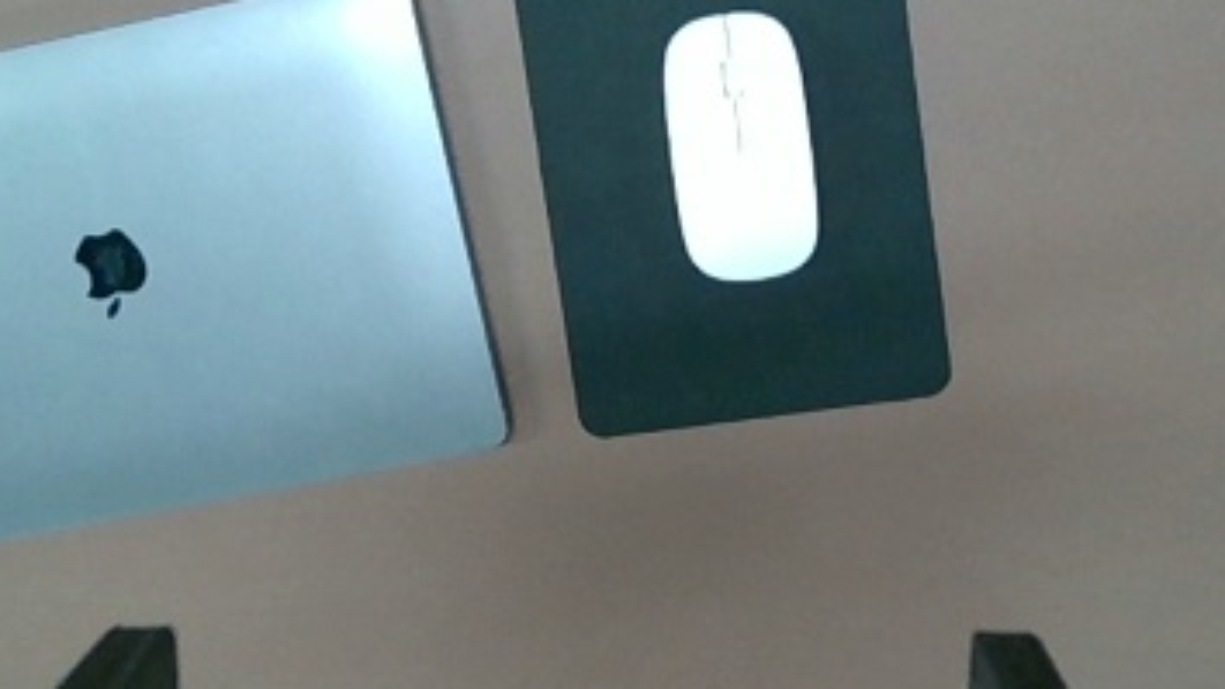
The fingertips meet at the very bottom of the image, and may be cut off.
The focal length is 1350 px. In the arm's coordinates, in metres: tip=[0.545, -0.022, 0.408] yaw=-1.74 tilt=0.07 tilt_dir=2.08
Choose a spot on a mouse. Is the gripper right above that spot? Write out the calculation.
Mouse: at (738, 122)
Where the gripper would land: (692, 173)
Error right in the picture: about 0.021 m
Error up in the picture: about 0.022 m
Picture right, in the arm's axes = (cos(yaw), sin(yaw)) = (cos(-1.74), sin(-1.74)) = (-0.168, -0.986)
Picture up, in the arm's axes = (-sin(yaw), cos(yaw)) = (0.986, -0.168)
Move = error right * picture right + error up * picture up = 0.021 * (-0.168, -0.986) + 0.022 * (0.986, -0.168) = (0.018, -0.024) m
Goal = tip + move = (0.545, -0.022) + (0.018, -0.024) = (0.563, -0.046) m
Distance to move = sqrt(0.018^2 + (-0.024)^2) = 0.030 m
Lined up (within 0.02 m)? 0.030 >= 0.02, so no
